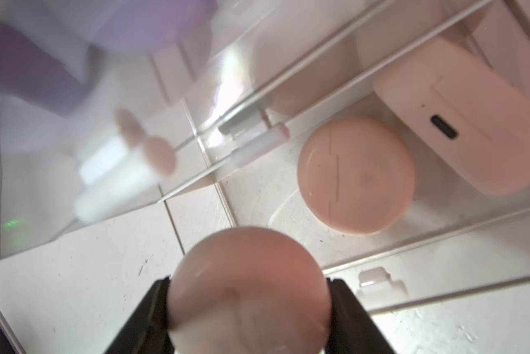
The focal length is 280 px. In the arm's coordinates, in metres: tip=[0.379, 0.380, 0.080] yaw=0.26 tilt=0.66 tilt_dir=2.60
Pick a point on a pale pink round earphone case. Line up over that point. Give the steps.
Pale pink round earphone case: at (248, 311)
Where the gripper would land: (258, 296)
Error right in the image ≈ 0.007 m, after correcting for the viewing angle (in raw pixels, the point is left of the landing spot)
Error up in the image ≈ 0.007 m, after correcting for the viewing angle (in raw pixels, the point is below the landing spot)
Image right, in the arm's axes = (cos(yaw), sin(yaw)) = (cos(0.26), sin(0.26)) = (0.966, 0.257)
Image up, in the arm's axes = (-sin(yaw), cos(yaw)) = (-0.257, 0.966)
Move = error right · image right + error up · image up = 0.007 · (0.966, 0.257) + 0.007 · (-0.257, 0.966) = (0.005, 0.009) m
New position = tip + move = (0.379, 0.380) + (0.005, 0.009) = (0.384, 0.389) m
Distance to move = √(0.005² + 0.009²) = 0.010 m
Lined up to begin with (within 0.02 m)? 0.010 < 0.02, so yes
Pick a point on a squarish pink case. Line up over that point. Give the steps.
Squarish pink case: at (471, 121)
Where the gripper would land: (258, 296)
Error right in the image ≈ 0.061 m
Error up in the image ≈ 0.056 m
Image right, in the arm's axes = (cos(yaw), sin(yaw)) = (cos(0.26), sin(0.26)) = (0.966, 0.257)
Image up, in the arm's axes = (-sin(yaw), cos(yaw)) = (-0.257, 0.966)
Move = error right · image right + error up · image up = 0.061 · (0.966, 0.257) + 0.056 · (-0.257, 0.966) = (0.045, 0.070) m
New position = tip + move = (0.379, 0.380) + (0.045, 0.070) = (0.424, 0.450) m
Distance to move = √(0.045² + 0.070²) = 0.083 m
Lined up to begin with (within 0.02 m)? 0.083 ≥ 0.02, so no
